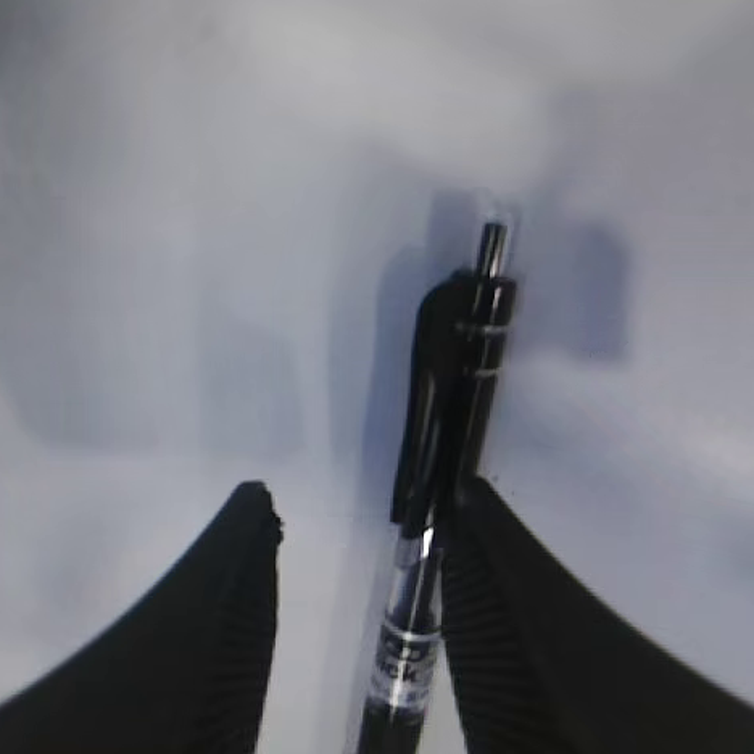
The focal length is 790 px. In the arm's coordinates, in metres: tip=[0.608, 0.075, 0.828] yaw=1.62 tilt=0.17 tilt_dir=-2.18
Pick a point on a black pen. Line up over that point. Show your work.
Black pen: pixel (464, 314)
Where the gripper would land: (373, 419)
Offset right in the picture ≈ 0.016 m
Offset up in the picture ≈ 0.023 m
Picture right, in the arm's axes = (cos(yaw), sin(yaw)) = (cos(1.62), sin(1.62)) = (-0.049, 0.999)
Picture up, in the arm's axes = (-sin(yaw), cos(yaw)) = (-0.999, -0.049)
Move = offset right × picture right + offset up × picture up = 0.016 × (-0.049, 0.999) + 0.023 × (-0.999, -0.049) = (-0.024, 0.015) m
Target = tip + move = (0.608, 0.075) + (-0.024, 0.015) = (0.584, 0.090) m
Distance to move = √((-0.024)² + 0.015²) = 0.028 m
Lined up already (within 0.02 m)? 0.028 ≥ 0.02, so no
